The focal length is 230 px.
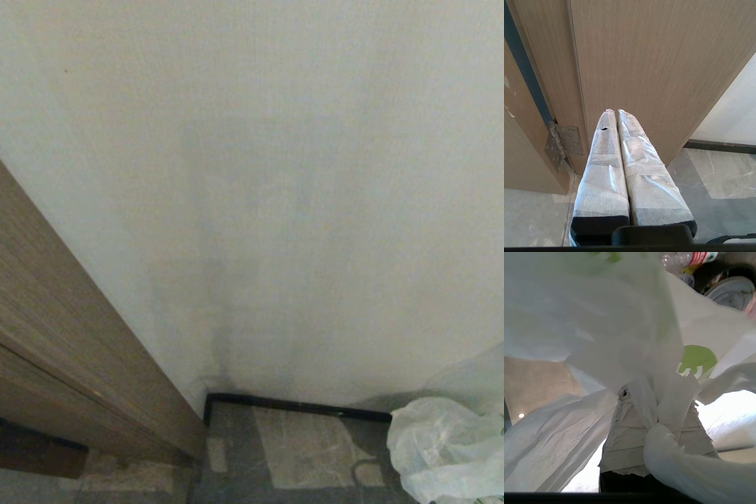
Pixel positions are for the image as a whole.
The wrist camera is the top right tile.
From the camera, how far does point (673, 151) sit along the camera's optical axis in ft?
1.573

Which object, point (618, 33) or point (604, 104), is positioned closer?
point (618, 33)

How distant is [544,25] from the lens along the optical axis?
231mm

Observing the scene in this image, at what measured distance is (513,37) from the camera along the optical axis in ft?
0.787

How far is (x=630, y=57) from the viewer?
256mm

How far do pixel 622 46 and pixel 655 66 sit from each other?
4.7 centimetres

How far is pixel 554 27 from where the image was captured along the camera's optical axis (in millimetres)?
230

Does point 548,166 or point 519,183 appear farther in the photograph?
point 519,183

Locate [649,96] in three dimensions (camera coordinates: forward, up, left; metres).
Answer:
(0.318, 0.039, -0.025)

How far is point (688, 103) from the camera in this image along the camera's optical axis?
32.9 centimetres

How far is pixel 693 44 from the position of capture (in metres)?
0.241

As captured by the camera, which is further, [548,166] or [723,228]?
[723,228]

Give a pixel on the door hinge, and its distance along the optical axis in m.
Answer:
(564, 144), 0.498 m

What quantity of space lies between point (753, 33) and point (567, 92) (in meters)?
0.232

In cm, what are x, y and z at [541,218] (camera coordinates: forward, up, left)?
(62.4, -26.7, 25.6)

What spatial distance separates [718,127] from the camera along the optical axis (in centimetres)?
70.9

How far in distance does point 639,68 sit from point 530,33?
0.426ft

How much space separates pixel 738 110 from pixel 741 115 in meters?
0.033
